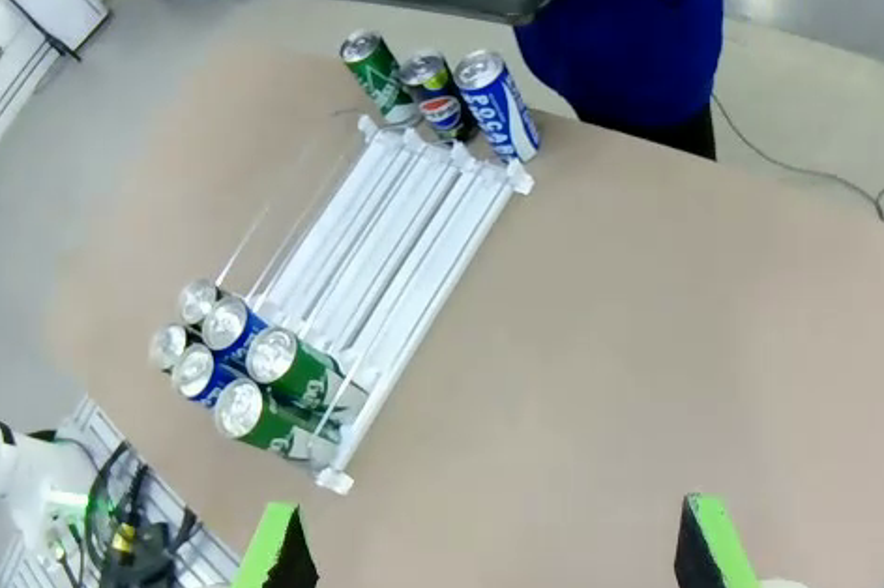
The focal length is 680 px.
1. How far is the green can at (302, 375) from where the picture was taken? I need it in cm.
56.5 cm.
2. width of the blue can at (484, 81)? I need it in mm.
48 mm.
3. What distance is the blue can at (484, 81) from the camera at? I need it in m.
0.629 m.
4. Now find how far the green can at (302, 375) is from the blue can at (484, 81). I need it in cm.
32.0 cm.
